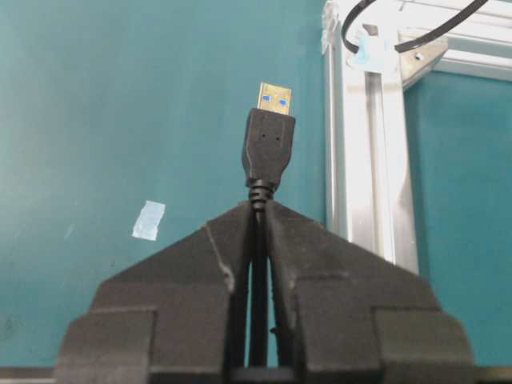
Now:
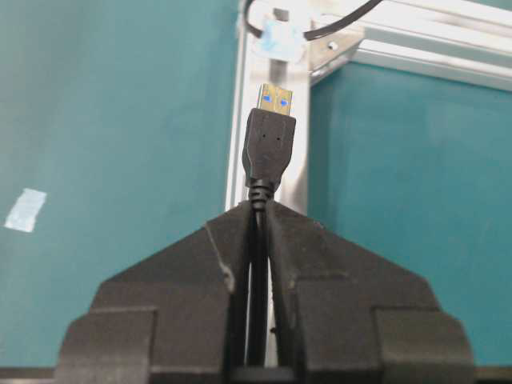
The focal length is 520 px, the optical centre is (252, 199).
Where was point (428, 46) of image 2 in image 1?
[509, 52]
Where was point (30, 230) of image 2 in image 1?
[154, 238]
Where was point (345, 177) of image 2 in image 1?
[436, 181]
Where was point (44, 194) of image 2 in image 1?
[163, 206]
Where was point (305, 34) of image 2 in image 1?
[395, 46]
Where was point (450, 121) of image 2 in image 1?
out of view
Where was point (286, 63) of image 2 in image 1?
[379, 75]
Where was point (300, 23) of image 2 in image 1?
[389, 37]
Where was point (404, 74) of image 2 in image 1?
[483, 80]
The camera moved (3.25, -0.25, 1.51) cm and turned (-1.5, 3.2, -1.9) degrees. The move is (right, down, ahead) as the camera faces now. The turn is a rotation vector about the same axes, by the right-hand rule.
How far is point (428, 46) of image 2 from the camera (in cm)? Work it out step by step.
Same point in image 1: (509, 52)
Lens distortion: small
Corrected for the turn = (509, 52) rotated by (1.5, -3.2, 1.9) degrees = (480, 49)
Shift in x = 480 - 428 = 52 px
Pixels from centre = 480 - 252 = 228 px
Depth = (focal length × move right - pixels from centre × move ahead) / shift = (520 × 3.25 - 228 × 1.51) / 52 = (1690 - 344.28) / 52 = 1345.72 / 52 = 25.9 cm
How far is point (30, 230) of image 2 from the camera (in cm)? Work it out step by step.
Same point in image 1: (154, 238)
Lens distortion: small
Corrected for the turn = (154, 238) rotated by (1.5, -3.2, 1.9) degrees = (123, 221)
Shift in x = 123 - 30 = 93 px
Pixels from centre = 123 - 252 = -129 px
Depth = (focal length × move right - pixels from centre × move ahead) / shift = (520 × 3.25 - (-129) × 1.51) / 93 = (1690 - (-194.79)) / 93 = 1884.79 / 93 = 20.3 cm
